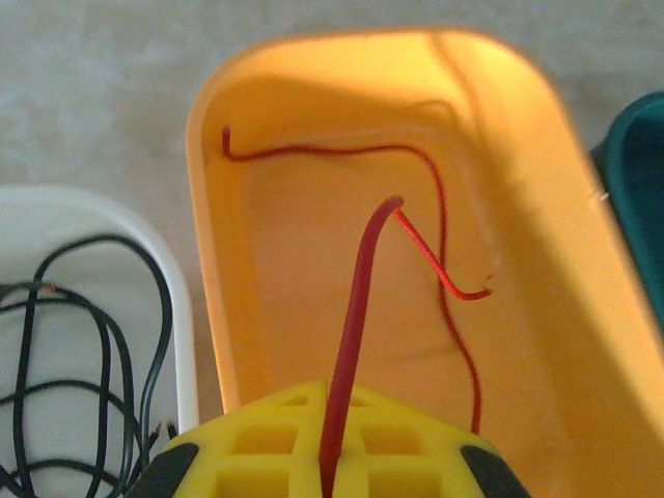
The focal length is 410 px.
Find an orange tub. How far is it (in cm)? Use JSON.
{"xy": [208, 259], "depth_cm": 13.7}
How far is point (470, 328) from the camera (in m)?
0.210
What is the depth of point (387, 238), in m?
0.216
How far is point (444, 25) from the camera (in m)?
0.267
